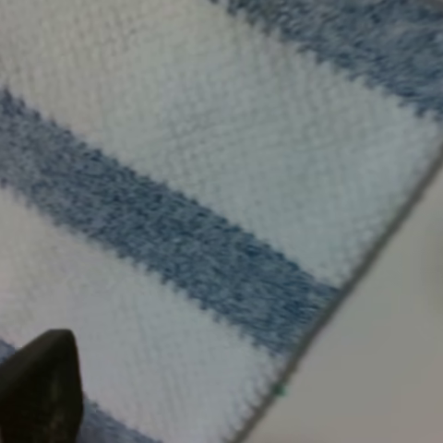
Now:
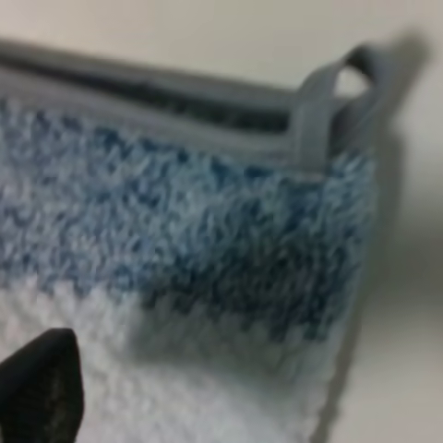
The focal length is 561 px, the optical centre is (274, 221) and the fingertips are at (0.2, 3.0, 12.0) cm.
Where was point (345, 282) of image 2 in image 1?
out of view
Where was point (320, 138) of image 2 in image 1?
out of view
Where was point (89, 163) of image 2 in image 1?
out of view
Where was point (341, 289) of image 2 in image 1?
out of view
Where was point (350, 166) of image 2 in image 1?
out of view
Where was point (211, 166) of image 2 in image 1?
[418, 7]
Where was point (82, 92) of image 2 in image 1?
out of view
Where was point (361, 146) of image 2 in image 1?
out of view
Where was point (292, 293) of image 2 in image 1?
[435, 90]
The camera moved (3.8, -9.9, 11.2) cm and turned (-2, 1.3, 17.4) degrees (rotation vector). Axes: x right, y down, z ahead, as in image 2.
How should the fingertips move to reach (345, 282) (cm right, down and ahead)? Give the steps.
Match in image 1: out of view, so can't triangulate
Depth by eye ≈ 13.2 cm
Right of the camera = (x − centre x) × depth / focal length = (345 − 274) × 13.2 / 561 = 1.7 cm
Down from the camera = (y − centre y) × depth / focal length = (282 − 221) × 13.2 / 561 = 1.4 cm
Offset = (right, down, depth) − fingertips = (1.7, 1.4, 13.2) − (0.2, 3.0, 12.0) = (1.5, -1.6, 1.2) cm
If I closed now, would that point be between the fingertips? no
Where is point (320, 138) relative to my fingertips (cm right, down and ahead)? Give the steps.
Match in image 1: out of view, so can't triangulate
Depth by eye ≈ 11.4 cm
Right of the camera = (x − centre x) × depth / focal length = (320 − 274) × 11.4 / 561 = 0.9 cm
Down from the camera = (y − centre y) × depth / focal length = (138 − 221) × 11.4 / 561 = -1.7 cm
Offset = (right, down, depth) − fingertips = (0.9, -1.7, 11.4) − (0.2, 3.0, 12.0) = (0.7, -4.7, -0.6) cm
If I closed now, would that point be between the fingertips? no
